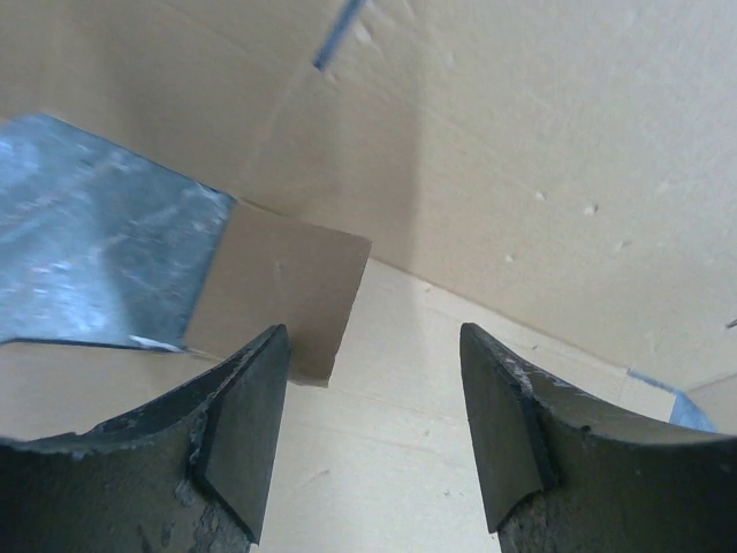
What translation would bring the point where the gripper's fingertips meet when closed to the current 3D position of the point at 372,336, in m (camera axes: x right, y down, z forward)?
(0.001, 0.008, 0.052)

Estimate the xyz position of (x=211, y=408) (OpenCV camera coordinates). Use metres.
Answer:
(-0.031, 0.025, 0.083)

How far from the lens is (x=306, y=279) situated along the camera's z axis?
0.161 metres

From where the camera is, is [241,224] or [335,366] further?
[335,366]

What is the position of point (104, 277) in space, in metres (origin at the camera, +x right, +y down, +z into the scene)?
(-0.093, 0.000, 0.153)

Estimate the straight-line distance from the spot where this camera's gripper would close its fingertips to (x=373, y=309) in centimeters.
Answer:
5.1

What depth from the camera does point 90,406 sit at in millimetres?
154

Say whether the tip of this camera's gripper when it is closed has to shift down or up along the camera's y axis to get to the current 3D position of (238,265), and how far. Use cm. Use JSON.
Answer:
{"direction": "up", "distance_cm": 2.3}

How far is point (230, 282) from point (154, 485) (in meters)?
0.112

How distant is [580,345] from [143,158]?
0.798ft

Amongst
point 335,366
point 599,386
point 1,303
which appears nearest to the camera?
point 1,303

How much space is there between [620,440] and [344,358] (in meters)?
0.149

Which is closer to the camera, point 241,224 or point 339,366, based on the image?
point 241,224

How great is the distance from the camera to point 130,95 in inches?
5.86

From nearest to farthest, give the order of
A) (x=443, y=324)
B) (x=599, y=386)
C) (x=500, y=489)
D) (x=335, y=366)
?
1. (x=500, y=489)
2. (x=335, y=366)
3. (x=443, y=324)
4. (x=599, y=386)

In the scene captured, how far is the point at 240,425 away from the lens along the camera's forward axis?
9.6cm

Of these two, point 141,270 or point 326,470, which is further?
point 326,470

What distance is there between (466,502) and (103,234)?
8.26 inches

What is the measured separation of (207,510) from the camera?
78 millimetres

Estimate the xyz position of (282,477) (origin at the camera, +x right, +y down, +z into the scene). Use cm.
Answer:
(-3.9, 8.5, 18.7)

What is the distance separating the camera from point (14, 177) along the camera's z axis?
140 millimetres

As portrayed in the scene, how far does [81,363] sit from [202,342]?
1.55 inches

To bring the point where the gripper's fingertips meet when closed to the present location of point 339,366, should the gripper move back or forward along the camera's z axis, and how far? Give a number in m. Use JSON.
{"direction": "forward", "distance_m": 0.046}

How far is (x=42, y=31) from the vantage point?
14.0cm

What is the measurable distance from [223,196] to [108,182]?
0.124 feet

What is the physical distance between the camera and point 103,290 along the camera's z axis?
153mm

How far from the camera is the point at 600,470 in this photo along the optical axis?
5.5 cm
